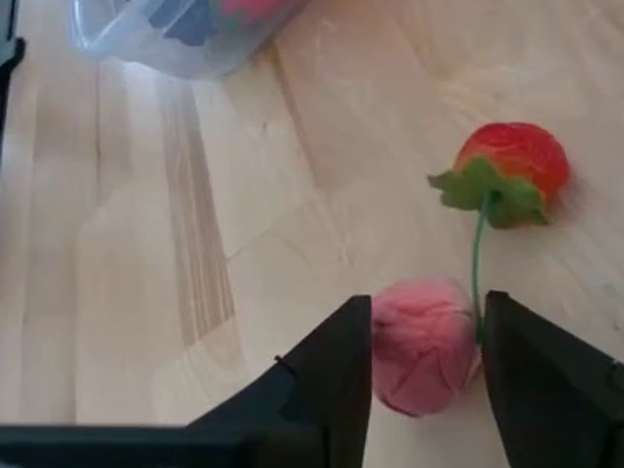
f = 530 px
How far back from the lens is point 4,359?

28.4 cm.

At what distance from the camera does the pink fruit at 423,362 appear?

10.3 cm.

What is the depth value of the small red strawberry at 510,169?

11.1 cm.

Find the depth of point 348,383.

7.3 cm.

